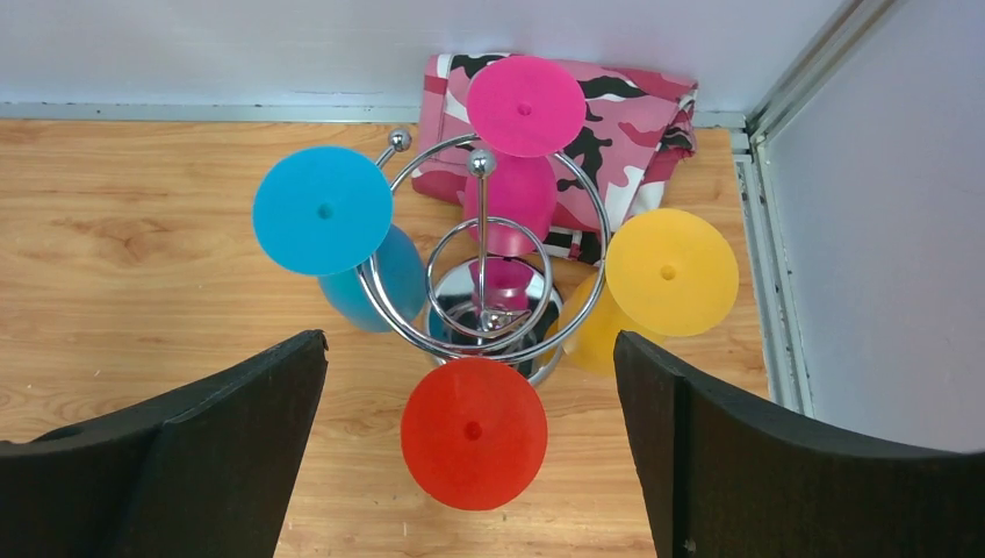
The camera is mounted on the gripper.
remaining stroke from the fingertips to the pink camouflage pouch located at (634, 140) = 332 mm
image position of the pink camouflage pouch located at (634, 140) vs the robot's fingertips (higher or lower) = Higher
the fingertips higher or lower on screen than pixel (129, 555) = Higher
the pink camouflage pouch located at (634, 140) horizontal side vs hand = Right
